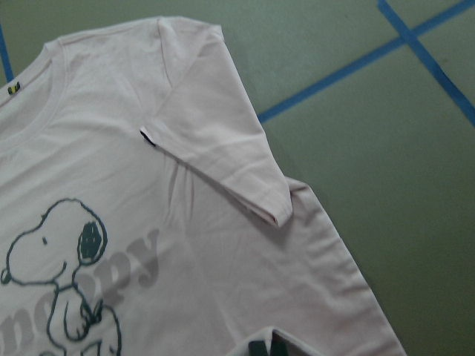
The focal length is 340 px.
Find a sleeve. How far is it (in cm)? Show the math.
Pixel: (205, 124)
Endpoints: (161, 147), (252, 108)
Apparent size = sqrt((252 - 161)**2 + (147 - 108)**2) = 99 px
True size ~ 9.9 cm
Depth = focal length * true size / apparent size = 340 * 9.9 / 99 = 34.0 cm
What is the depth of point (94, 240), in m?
0.333
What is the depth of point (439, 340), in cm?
24.9
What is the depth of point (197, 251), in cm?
30.7
